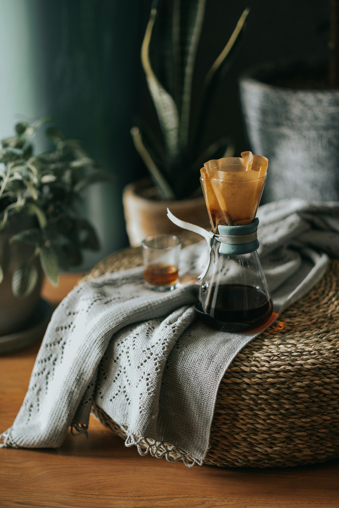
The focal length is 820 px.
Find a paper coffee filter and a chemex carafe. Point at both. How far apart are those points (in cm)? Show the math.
Paper coffee filter: at (233, 188), depth ~ 101.6 cm
Chemex carafe: at (234, 245), depth ~ 106.2 cm
Gap in the image plane ~ 7.0 cm
Depth gap = 106.2 - 101.6 = 4.6 cm
Straight-line distance = sqrt(gap in the image plane**2 + depth gap**2) = sqrt(7.0**2 + 4.6**2) = 8.4 cm
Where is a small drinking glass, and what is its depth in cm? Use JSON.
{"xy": [161, 261], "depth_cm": 124.5}
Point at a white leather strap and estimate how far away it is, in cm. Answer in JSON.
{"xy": [194, 229], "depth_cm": 109.1}
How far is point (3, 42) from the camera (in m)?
1.518
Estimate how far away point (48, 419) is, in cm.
112.6
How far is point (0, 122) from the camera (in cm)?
161.4
